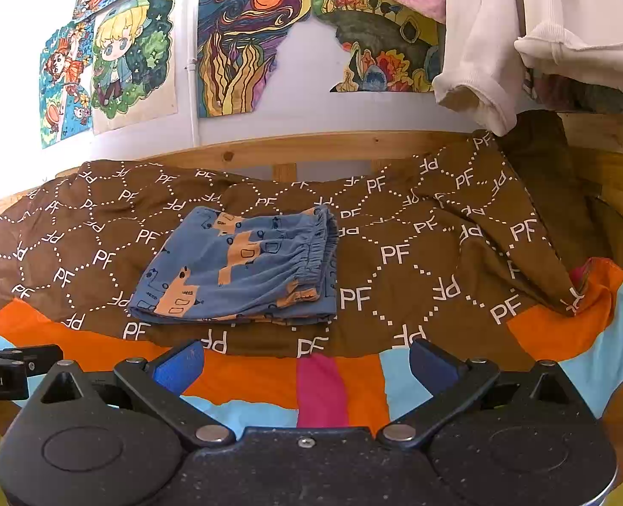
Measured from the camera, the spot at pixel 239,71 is 23.0 inches away.
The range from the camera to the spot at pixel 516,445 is 1.7 inches.
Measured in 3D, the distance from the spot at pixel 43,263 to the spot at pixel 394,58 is 28.5 inches.
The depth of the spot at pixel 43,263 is 12.9 inches.
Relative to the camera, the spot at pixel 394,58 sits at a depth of 21.9 inches.
